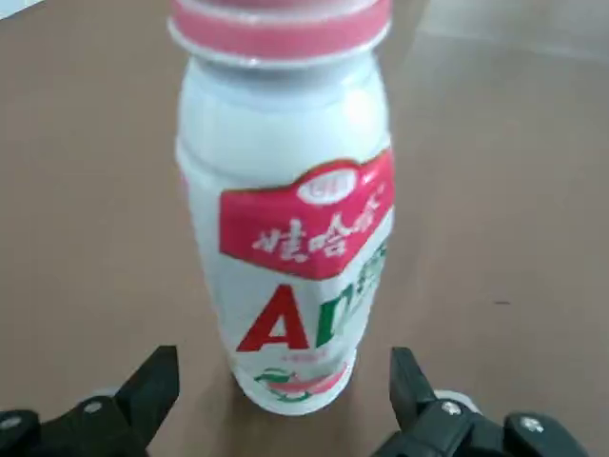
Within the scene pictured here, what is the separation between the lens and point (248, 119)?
6.8 centimetres

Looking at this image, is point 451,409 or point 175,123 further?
point 175,123

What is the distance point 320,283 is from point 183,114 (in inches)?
2.03

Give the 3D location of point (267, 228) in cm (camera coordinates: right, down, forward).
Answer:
(-0.8, -0.1, 8.0)

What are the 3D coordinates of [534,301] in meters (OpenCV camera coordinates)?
(0.145, 0.043, 0.233)

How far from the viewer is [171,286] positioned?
238mm

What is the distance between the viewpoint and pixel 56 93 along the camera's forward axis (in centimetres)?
37.4

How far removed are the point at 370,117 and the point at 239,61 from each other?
4.0 cm

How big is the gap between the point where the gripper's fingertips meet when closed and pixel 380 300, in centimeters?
9.5

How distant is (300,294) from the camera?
0.320ft

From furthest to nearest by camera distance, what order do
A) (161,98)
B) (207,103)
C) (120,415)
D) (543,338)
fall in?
(161,98) → (543,338) → (120,415) → (207,103)

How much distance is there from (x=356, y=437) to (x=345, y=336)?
8.8 cm

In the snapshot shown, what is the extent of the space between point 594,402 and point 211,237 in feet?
0.74

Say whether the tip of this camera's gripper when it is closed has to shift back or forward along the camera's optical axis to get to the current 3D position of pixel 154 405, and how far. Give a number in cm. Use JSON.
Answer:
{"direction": "back", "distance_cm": 3.6}

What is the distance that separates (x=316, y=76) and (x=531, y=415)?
96 millimetres

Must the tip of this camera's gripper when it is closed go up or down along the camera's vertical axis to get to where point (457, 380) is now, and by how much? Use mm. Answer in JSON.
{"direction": "down", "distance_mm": 30}

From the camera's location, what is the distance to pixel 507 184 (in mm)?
299

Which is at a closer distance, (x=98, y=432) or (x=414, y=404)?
(x=98, y=432)

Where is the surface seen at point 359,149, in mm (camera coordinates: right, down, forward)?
(11, -17, 76)

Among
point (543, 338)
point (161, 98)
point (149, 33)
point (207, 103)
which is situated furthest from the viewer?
point (149, 33)

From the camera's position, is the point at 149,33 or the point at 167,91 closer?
the point at 167,91

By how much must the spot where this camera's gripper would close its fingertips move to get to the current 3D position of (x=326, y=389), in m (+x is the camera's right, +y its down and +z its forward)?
(0.018, 0.021, 0.014)

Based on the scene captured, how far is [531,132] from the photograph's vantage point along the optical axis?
0.34 m

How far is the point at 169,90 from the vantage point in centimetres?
37.9

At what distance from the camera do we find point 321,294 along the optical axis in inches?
3.86

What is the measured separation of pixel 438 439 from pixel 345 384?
120 mm

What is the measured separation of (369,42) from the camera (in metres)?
0.07
